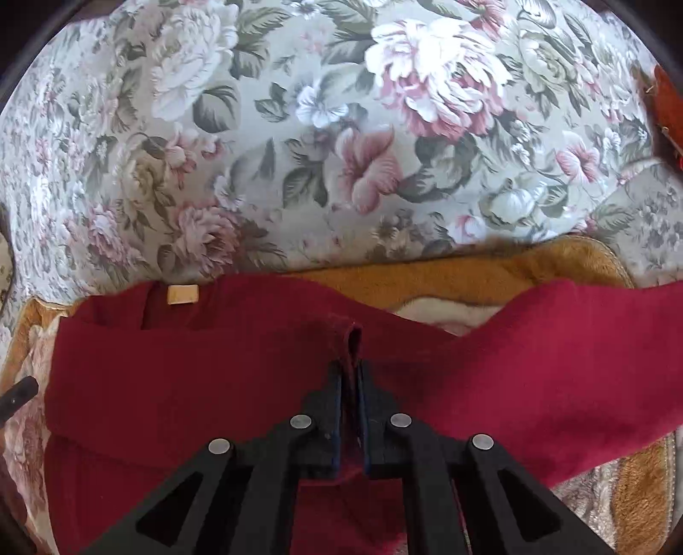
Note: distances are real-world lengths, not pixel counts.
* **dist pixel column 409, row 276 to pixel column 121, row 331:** 29.2 centimetres.
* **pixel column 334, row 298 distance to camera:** 19.4 centimetres.
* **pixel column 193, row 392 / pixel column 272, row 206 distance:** 15.4 centimetres.
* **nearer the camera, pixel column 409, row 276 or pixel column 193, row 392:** Pixel column 193, row 392.
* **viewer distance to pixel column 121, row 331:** 20.1 centimetres.
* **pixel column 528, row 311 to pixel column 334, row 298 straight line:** 13.1 centimetres.
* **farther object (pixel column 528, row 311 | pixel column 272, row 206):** Pixel column 272, row 206.
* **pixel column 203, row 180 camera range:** 18.5 centimetres.
